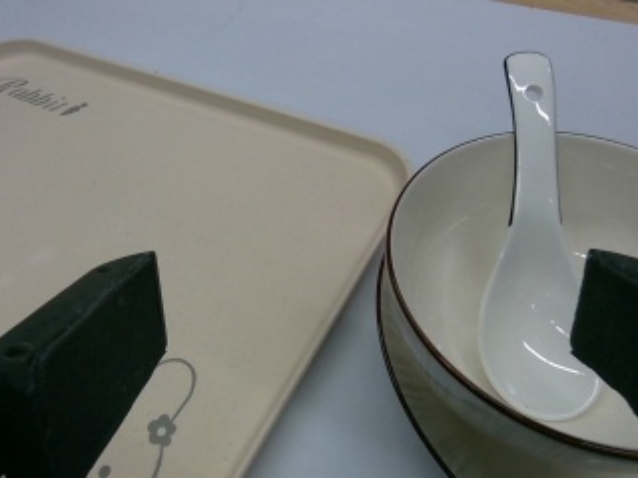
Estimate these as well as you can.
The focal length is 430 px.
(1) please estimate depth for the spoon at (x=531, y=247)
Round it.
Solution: roughly 16 centimeters
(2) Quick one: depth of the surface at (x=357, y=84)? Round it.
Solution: roughly 31 centimeters
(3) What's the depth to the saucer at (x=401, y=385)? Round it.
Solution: roughly 15 centimeters
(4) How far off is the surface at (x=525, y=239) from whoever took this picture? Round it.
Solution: roughly 16 centimeters
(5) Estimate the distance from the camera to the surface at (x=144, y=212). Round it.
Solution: roughly 25 centimeters
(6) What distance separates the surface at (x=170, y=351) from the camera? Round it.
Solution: roughly 19 centimeters
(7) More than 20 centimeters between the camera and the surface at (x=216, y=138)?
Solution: yes
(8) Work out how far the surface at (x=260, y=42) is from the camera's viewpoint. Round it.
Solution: roughly 36 centimeters
